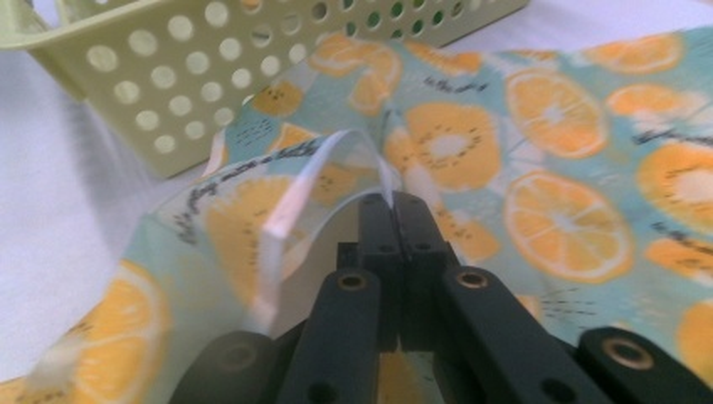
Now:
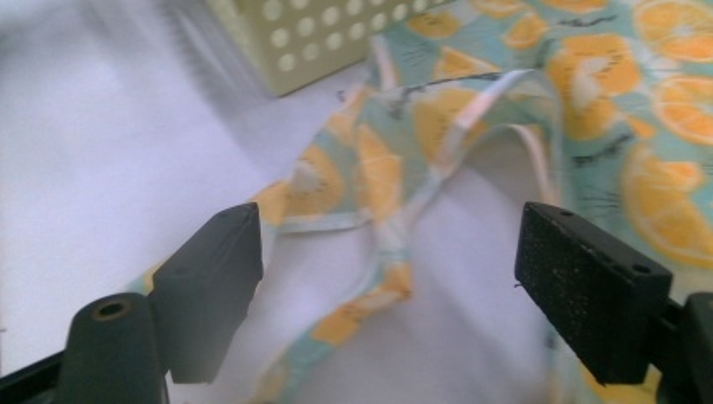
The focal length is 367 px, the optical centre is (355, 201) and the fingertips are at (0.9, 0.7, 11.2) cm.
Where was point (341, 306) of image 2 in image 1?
out of view
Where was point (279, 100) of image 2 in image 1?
[166, 182]
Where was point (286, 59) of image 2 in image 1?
[163, 141]
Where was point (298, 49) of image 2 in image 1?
[177, 129]
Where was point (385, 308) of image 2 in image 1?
out of view
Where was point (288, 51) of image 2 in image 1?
[163, 132]
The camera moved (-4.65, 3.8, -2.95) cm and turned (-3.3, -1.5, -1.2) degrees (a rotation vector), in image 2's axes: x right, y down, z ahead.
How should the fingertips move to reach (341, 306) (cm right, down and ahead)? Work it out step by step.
Match in image 1: out of view, so can't triangulate
Depth ~ 14.3 cm
Right of the camera = (x - centre x) * depth / focal length = (341 - 355) * 14.3 / 367 = -0.5 cm
Down from the camera = (y - centre y) * depth / focal length = (306 - 201) * 14.3 / 367 = 4.1 cm
From the fingertips = (right, down, depth) - fingertips = (-0.5, 4.1, 14.3) - (0.9, 0.7, 11.2) = (-1.4, 3.4, 3.1) cm
Between the fingers? no
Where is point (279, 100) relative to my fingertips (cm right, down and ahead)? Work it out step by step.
Match in image 1: (166, 182)
Lens distortion: small
Corrected for the turn = (166, 182) rotated by (3.3, 1.5, 1.2) degrees = (178, 157)
Disparity in x = 178 - 279 = -101 px
Pixels from centre = 178 - 355 = -177 px
Depth = (focal length * move right - pixels from centre * move ahead) / disparity = (367 * (-4.65) - (-177) * (-2.95)) / (-101) = (-1706.55 - 522.15) / (-101) = -2228.7 / (-101) = 22.1 cm
Right of the camera = (x - centre x) * depth / focal length = (279 - 355) * 22.1 / 367 = -4.6 cm
Down from the camera = (y - centre y) * depth / focal length = (100 - 201) * 22.1 / 367 = -6.1 cm
From the fingertips = (right, down, depth) - fingertips = (-4.6, -6.1, 22.1) - (0.9, 0.7, 11.2) = (-5.5, -6.8, 10.9) cm
Between the fingers? no
